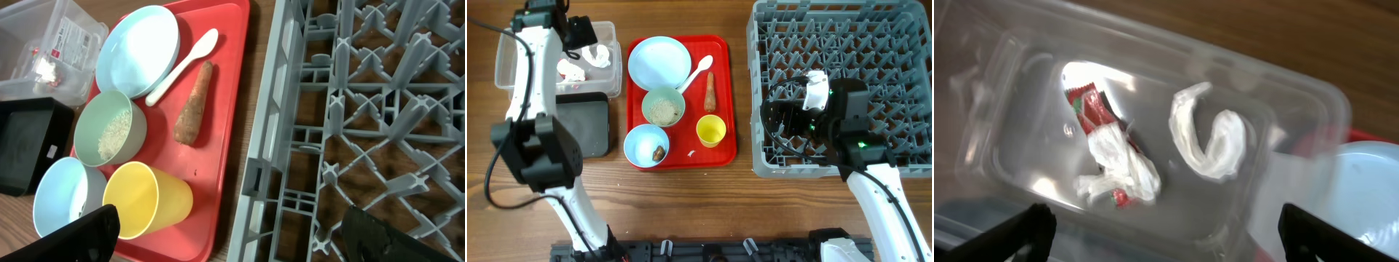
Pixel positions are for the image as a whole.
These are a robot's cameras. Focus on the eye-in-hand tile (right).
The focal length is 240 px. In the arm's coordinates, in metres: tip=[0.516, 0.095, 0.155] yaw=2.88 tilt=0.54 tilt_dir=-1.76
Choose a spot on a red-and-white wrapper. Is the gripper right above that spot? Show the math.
Red-and-white wrapper: pixel (1088, 109)
Going straight down, the gripper lands at: (1172, 175)
Error right in the image ≈ -0.085 m
Error up in the image ≈ 0.067 m
Image right, in the arm's axes = (cos(yaw), sin(yaw)) = (cos(2.88), sin(2.88)) = (-0.966, 0.259)
Image up, in the arm's axes = (-sin(yaw), cos(yaw)) = (-0.259, -0.966)
Move = error right × image right + error up × image up = -0.085 × (-0.966, 0.259) + 0.067 × (-0.259, -0.966) = (0.065, -0.087) m
Target = tip + move = (0.516, 0.095) + (0.065, -0.087) = (0.581, 0.008) m
Length of the move = √(0.065² + (-0.087)²) = 0.109 m
Lined up (within 0.02 m)? 0.109 ≥ 0.02, so no
